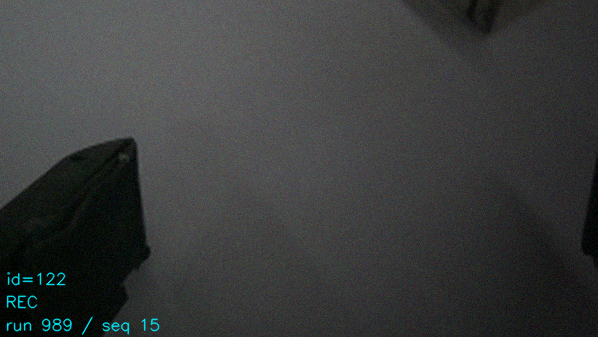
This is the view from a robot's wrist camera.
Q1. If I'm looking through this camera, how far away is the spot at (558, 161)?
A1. 0.118 metres

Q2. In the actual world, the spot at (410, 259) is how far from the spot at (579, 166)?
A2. 0.046 metres

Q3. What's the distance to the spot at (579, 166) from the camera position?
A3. 0.117 metres

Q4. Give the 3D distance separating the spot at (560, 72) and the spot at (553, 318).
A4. 0.060 metres

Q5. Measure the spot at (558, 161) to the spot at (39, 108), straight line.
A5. 0.125 metres

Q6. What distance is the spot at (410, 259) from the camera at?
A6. 0.112 metres

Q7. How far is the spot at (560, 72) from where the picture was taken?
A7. 0.127 metres

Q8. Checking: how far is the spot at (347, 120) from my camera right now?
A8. 0.125 metres

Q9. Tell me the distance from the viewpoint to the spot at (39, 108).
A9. 0.130 metres

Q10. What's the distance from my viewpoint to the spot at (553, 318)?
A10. 0.106 metres

